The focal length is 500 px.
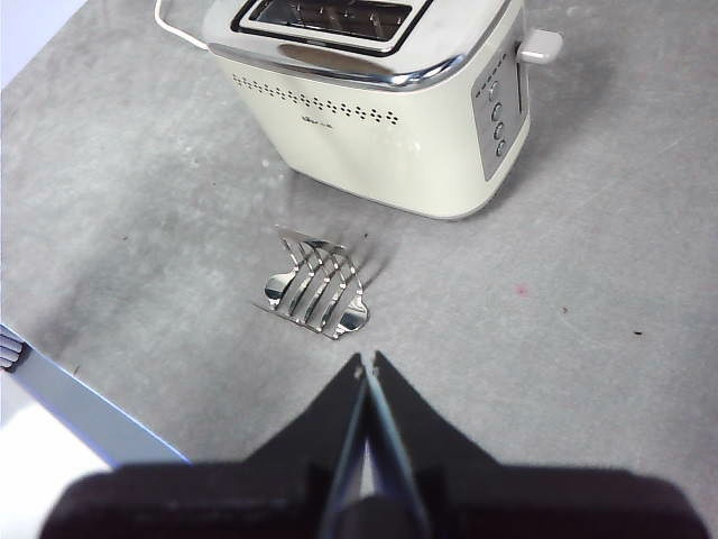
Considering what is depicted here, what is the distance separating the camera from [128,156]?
2.190ft

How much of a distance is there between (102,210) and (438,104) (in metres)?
0.478

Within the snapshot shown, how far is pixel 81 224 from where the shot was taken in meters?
0.631

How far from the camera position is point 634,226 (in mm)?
421

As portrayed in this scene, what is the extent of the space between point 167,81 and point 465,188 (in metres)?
0.513

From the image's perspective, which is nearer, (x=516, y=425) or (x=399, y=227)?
(x=516, y=425)

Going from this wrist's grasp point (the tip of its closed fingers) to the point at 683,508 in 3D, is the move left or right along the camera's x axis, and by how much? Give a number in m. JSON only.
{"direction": "right", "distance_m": 0.032}

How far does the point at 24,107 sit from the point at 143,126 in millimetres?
278

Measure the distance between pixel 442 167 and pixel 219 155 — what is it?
33.2 centimetres

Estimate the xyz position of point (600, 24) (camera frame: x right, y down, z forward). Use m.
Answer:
(0.245, -0.257, 0.536)

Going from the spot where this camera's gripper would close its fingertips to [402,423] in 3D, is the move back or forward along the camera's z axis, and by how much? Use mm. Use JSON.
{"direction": "back", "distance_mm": 32}

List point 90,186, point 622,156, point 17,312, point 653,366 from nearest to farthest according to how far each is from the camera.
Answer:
point 653,366
point 622,156
point 17,312
point 90,186

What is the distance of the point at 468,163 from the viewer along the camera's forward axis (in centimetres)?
39.7

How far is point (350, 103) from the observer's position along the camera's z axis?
36.3 centimetres

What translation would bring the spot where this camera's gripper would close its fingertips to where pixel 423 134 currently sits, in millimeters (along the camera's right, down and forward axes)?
(39, -125, 237)

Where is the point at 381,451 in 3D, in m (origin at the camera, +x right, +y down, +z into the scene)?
(0.003, 0.037, 0.101)

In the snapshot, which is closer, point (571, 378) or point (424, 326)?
point (571, 378)

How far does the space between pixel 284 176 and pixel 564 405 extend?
369 millimetres

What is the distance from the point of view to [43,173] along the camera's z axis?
0.706 m

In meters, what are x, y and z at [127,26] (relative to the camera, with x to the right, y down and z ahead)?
(-0.393, -0.394, 0.830)

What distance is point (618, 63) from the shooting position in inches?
19.87

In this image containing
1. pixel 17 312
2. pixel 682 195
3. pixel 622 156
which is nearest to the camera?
pixel 682 195

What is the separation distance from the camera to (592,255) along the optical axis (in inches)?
16.54

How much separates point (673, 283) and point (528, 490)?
400mm

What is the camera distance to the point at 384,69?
1.085 feet

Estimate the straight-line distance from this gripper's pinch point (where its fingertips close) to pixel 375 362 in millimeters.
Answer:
7

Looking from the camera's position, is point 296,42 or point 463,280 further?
point 463,280
